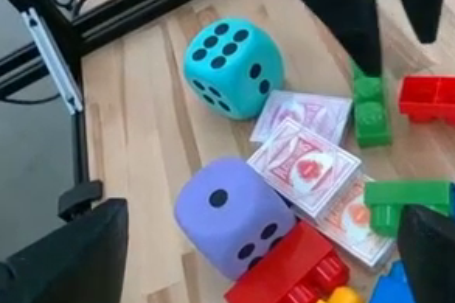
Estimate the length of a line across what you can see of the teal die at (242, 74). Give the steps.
True size ≈ 10.0 cm
Endpoints: (200, 32), (266, 98)
Size in the image = √((266 − 200)² + (98 − 32)²) = 93 px
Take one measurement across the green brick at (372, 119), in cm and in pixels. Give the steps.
True size ≈ 3.9 cm
Endpoints: (372, 103), (372, 145)
Size in the image = 145 − 103 = 42 px
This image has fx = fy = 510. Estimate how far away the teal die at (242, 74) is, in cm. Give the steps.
Depth = focal length × true size / size in the image = 510 × 10.0 / 93 = 54.8 cm
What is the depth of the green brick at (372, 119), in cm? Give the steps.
Depth = focal length × true size / size in the image = 510 × 3.9 / 42 = 47.4 cm
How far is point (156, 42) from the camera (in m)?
0.705
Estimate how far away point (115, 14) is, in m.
0.759
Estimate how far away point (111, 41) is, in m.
0.750
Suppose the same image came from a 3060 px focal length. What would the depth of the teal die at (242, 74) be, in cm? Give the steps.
Depth = focal length × true size / size in the image = 3060 × 10.0 / 93 = 329.0 cm
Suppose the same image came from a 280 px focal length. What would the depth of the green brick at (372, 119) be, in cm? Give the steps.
Depth = focal length × true size / size in the image = 280 × 3.9 / 42 = 26.0 cm
